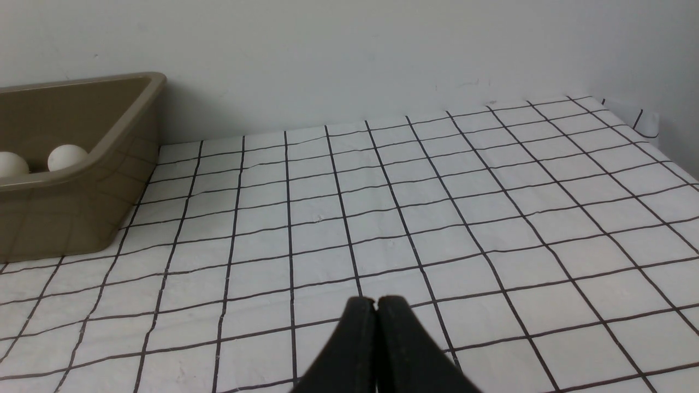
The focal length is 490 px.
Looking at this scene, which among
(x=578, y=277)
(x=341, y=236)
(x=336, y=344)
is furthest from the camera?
(x=341, y=236)

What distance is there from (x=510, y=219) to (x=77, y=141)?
18.04 inches

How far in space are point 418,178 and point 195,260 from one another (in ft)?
0.704

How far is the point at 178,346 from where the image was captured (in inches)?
12.81

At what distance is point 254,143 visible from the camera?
1.877 ft

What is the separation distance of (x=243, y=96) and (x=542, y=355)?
417 millimetres

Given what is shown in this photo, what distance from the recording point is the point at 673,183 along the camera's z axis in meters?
0.434

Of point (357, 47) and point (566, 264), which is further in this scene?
point (357, 47)

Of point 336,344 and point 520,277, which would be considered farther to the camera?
point 520,277

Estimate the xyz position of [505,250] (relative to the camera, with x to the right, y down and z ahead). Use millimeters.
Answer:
(110, 34, 374)

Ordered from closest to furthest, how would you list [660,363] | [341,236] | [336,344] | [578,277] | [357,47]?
1. [336,344]
2. [660,363]
3. [578,277]
4. [341,236]
5. [357,47]

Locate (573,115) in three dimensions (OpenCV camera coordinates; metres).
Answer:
(0.241, -0.102, 0.562)

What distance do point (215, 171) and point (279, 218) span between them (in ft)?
0.413

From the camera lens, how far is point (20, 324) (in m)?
0.358

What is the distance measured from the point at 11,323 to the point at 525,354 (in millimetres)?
357

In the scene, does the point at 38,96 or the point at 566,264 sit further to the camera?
the point at 38,96

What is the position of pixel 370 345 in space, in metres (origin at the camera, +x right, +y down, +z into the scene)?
(0.002, 0.026, 0.092)

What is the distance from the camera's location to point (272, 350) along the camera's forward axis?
0.315m

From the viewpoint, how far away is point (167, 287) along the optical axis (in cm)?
37.6

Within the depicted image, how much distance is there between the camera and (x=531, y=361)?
0.290m

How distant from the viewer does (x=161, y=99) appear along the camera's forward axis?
0.555 m

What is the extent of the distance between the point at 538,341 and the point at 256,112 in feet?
1.319

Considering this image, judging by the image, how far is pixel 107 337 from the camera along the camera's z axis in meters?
0.338
